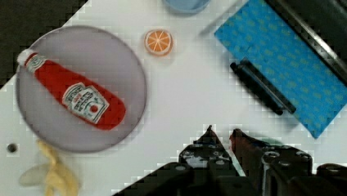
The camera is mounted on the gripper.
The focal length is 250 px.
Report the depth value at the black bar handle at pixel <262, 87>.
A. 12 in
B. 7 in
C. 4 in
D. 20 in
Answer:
D.
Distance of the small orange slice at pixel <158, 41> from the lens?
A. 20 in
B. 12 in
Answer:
A.
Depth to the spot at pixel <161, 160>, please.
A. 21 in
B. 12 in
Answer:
A.
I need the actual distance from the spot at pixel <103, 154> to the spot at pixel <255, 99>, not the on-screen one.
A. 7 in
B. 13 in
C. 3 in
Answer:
B.
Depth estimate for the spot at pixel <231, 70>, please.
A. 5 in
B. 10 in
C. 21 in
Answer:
C.
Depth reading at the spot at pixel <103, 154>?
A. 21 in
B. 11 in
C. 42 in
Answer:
A.
